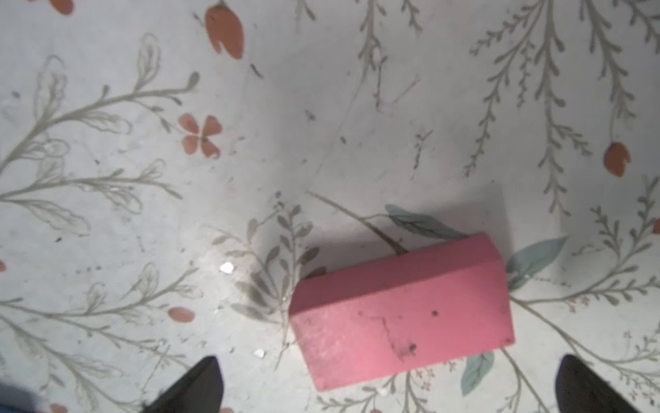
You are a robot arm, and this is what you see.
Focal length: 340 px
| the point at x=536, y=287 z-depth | 4.1 inches |
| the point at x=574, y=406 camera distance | 3.1 inches |
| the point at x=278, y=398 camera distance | 5.2 inches |
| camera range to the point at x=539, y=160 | 3.5 inches |
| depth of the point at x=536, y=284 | 4.1 inches |
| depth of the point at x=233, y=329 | 4.8 inches |
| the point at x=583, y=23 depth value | 3.0 inches |
